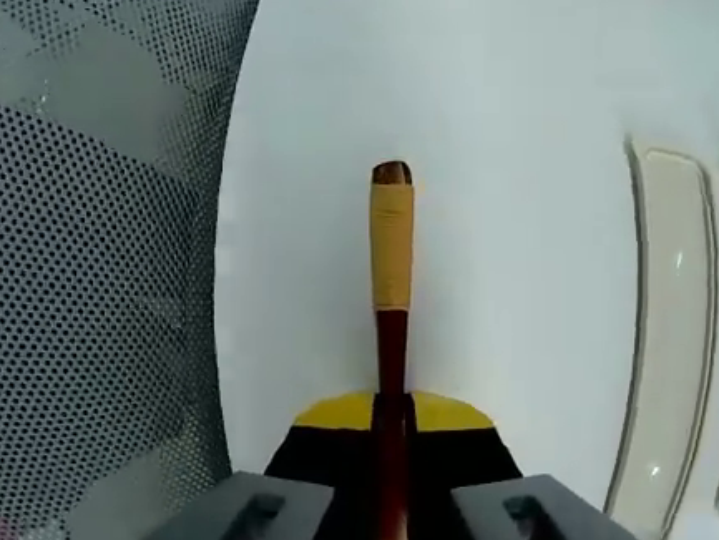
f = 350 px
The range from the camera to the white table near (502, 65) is 13 centimeters.
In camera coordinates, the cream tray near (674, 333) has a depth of 11 centimeters.
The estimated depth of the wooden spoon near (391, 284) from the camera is 13 centimeters.
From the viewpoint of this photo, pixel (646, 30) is 12 centimeters away.
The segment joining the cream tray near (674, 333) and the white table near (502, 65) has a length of 15 centimeters.
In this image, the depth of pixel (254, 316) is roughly 14 centimeters.
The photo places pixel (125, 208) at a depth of 13 centimeters.
